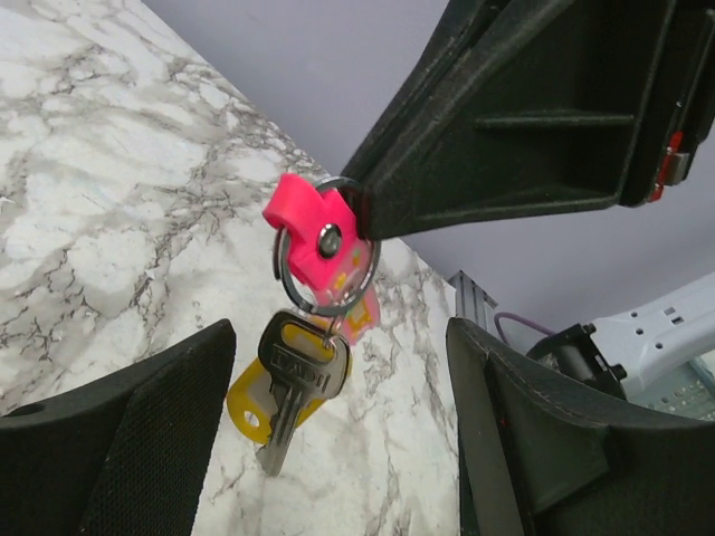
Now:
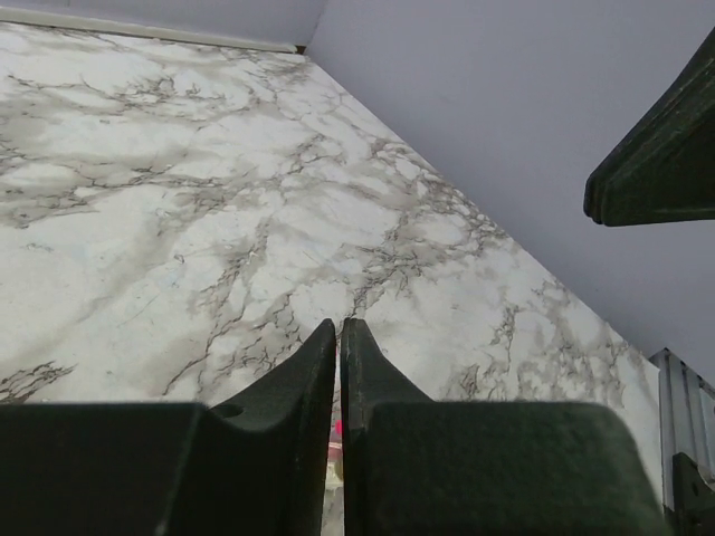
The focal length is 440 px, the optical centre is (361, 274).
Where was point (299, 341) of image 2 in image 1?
[86, 305]
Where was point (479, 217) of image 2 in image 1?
[296, 152]
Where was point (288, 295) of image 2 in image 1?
[65, 250]
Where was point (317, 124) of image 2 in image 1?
[92, 31]
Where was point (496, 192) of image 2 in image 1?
[312, 126]
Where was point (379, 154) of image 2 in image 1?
[178, 77]
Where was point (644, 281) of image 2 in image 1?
hidden
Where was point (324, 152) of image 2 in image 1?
[104, 69]
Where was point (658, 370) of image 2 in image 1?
[455, 290]
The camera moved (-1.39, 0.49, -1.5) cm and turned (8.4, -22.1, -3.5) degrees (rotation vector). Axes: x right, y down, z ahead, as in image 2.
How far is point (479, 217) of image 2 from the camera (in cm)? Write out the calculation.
In image 1: (296, 152)
Lens distortion: small
With the camera's turn undone = (296, 152) rotated by (-8.4, 22.1, 3.5) degrees = (473, 220)
Parallax in x = 473 - 479 = -6 px, too small to triangulate
Depth ≈ 62.9 cm
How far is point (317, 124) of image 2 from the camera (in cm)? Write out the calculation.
In image 1: (92, 31)
Lens distortion: small
With the camera's turn undone = (92, 31) rotated by (-8.4, 22.1, 3.5) degrees = (308, 126)
Parallax in x = 308 - 317 = -9 px, too small to triangulate
Depth ≈ 55.9 cm
